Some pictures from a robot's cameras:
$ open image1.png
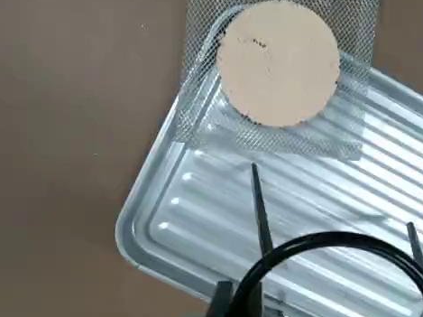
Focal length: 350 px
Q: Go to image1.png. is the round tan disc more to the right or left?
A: right
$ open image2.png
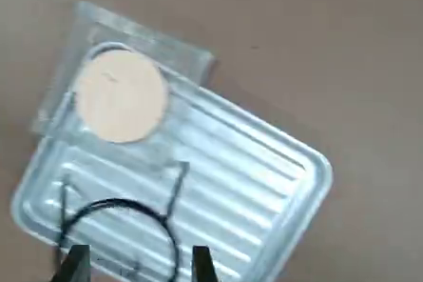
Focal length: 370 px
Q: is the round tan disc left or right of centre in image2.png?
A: left
